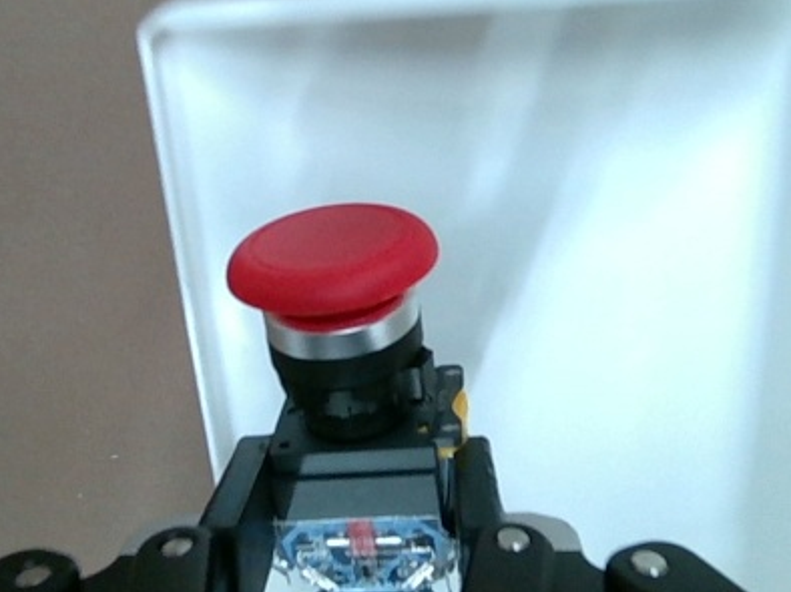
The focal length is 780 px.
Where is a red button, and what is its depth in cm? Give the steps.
Position in the image: (326, 269)
Endpoints: (231, 290), (437, 244)
Apparent span = √((437 - 231)² + (290 - 244)²) = 211 px
True span ≈ 3.7 cm
Distance = focal length × true span / apparent span = 780 × 3.7 / 211 = 13.7 cm
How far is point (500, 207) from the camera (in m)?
0.174
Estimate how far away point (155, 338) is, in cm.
33.7
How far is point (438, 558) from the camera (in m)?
0.142
